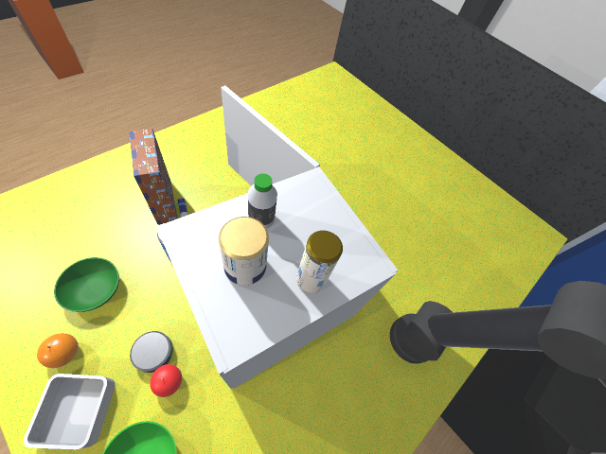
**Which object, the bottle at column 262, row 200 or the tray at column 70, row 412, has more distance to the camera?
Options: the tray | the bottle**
the tray

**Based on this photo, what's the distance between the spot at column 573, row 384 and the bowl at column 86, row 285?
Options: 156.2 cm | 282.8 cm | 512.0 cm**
156.2 cm

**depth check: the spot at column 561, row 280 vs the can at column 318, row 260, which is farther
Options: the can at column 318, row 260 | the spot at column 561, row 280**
the spot at column 561, row 280

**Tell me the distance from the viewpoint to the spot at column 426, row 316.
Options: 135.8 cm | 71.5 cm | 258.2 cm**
71.5 cm

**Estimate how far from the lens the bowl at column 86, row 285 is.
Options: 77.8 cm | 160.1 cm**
77.8 cm

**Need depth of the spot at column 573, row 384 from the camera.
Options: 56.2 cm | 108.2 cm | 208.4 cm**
108.2 cm

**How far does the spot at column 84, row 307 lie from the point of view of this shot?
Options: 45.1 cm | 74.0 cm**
74.0 cm

